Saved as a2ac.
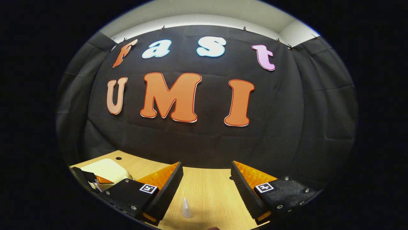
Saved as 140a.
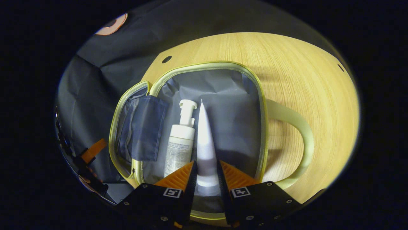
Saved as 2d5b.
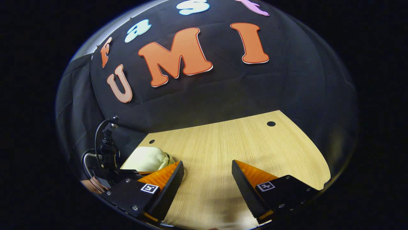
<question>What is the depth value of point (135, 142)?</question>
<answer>I'd say 83.2 cm.</answer>
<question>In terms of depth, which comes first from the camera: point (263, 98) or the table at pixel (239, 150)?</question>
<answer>The table at pixel (239, 150) is nearer the lens.</answer>
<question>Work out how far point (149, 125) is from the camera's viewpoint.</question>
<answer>Close to 75.5 cm.</answer>
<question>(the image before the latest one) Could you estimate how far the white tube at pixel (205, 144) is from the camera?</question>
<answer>Somewhere near 14.8 cm.</answer>
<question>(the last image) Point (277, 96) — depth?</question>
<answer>53.0 cm.</answer>
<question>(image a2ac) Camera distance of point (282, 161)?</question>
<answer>Depth: 61.9 cm.</answer>
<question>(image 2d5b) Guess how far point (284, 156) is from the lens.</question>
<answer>It's about 29.9 cm away.</answer>
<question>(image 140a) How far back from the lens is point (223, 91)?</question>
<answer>It's about 19.5 cm away.</answer>
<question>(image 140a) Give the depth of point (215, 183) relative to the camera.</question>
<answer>Point (215, 183) sits about 11.6 cm away.</answer>
